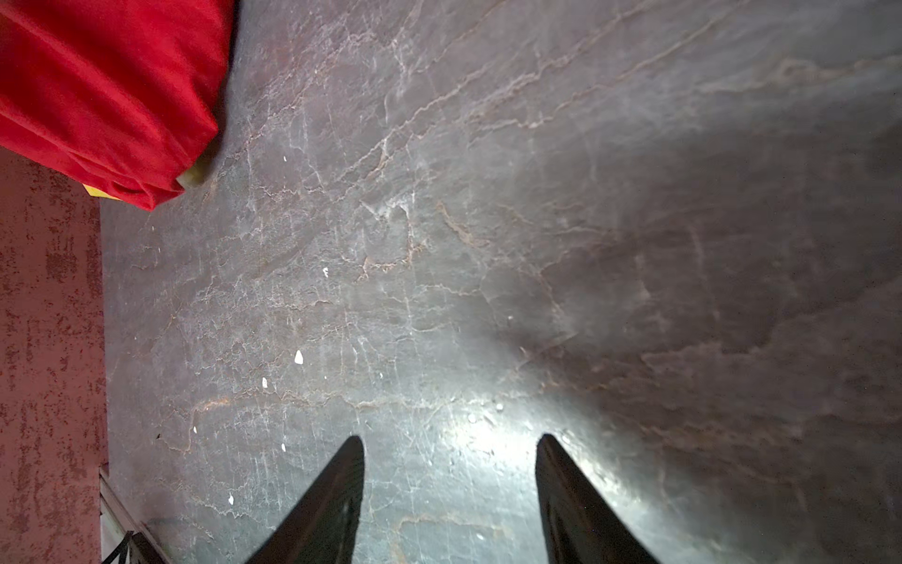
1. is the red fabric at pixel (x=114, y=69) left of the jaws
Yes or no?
Yes.
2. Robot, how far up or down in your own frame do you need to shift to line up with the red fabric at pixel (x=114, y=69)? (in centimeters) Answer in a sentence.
Go 10.8 centimetres up.
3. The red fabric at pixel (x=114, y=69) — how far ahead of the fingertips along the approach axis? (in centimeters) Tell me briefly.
19.5 centimetres more.
